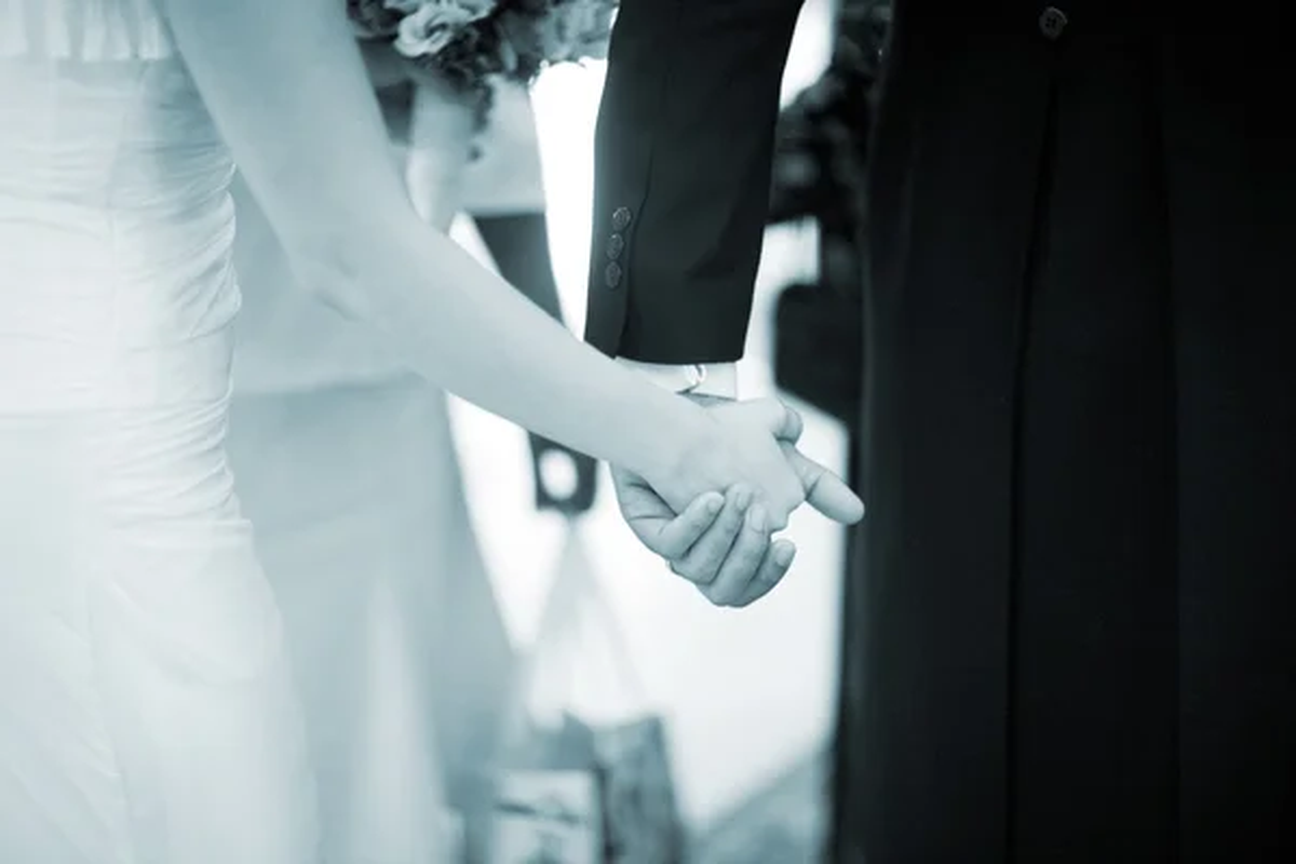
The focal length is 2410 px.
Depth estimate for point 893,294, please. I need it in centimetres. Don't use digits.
one hundred fifty-two centimetres
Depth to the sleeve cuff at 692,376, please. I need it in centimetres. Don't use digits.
one hundred fifty-five centimetres
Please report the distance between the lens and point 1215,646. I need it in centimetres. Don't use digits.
one hundred forty-three centimetres
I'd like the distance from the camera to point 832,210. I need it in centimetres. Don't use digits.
one hundred eighty-one centimetres
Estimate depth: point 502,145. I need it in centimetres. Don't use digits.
one hundred seventy centimetres
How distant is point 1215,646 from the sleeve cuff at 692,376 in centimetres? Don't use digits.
thirty-seven centimetres
